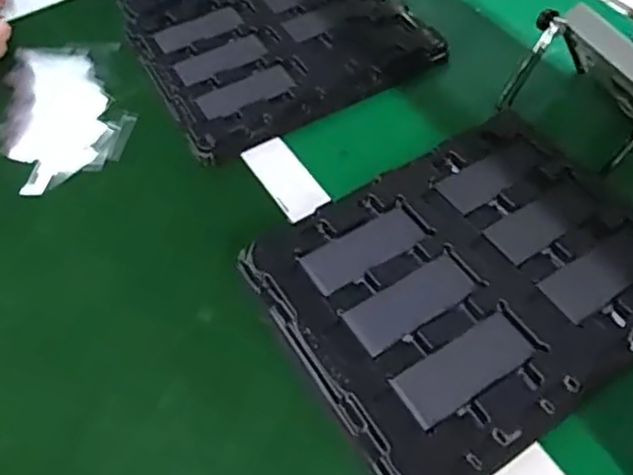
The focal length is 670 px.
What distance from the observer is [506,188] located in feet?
1.756

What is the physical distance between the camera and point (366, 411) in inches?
17.33

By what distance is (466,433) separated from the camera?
42.3 cm

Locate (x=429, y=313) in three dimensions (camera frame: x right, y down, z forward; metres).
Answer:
(0.079, 0.050, 0.475)

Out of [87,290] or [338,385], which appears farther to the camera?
[87,290]

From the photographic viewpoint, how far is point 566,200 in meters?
0.515

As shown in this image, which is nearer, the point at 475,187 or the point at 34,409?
the point at 34,409

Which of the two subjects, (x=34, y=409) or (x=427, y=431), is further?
(x=34, y=409)

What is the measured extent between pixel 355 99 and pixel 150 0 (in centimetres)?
28.4

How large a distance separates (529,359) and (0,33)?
1.936ft

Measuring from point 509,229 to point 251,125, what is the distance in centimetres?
25.4

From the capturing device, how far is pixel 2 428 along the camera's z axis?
480 millimetres

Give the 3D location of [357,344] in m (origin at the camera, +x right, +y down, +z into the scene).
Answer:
(0.028, 0.070, 0.465)

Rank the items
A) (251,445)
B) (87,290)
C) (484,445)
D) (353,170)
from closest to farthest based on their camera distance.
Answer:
1. (484,445)
2. (251,445)
3. (87,290)
4. (353,170)

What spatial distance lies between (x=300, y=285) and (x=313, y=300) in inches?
0.60

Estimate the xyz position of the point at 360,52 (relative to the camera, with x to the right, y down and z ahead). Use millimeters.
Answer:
(45, -188, 660)

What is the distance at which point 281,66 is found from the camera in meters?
0.656

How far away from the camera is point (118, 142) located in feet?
2.094

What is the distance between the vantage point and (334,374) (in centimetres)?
45.5

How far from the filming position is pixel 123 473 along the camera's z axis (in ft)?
1.524

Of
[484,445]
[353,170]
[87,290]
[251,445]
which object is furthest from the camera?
[353,170]

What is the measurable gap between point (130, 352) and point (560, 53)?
1.626 ft

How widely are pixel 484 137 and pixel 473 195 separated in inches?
2.53
